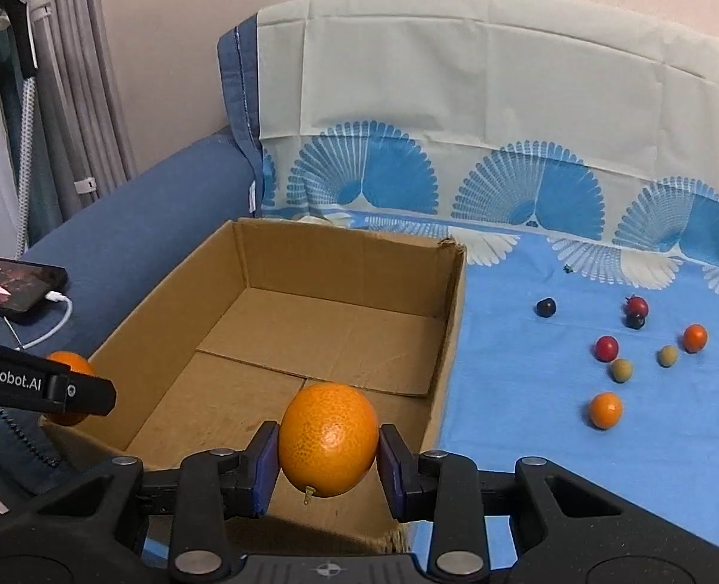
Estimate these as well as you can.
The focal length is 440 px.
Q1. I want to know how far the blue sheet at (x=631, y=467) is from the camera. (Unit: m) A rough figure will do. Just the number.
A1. 0.36

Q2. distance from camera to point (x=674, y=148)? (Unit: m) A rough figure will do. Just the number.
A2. 0.61

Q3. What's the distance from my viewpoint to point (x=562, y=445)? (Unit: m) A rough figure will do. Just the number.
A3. 0.40

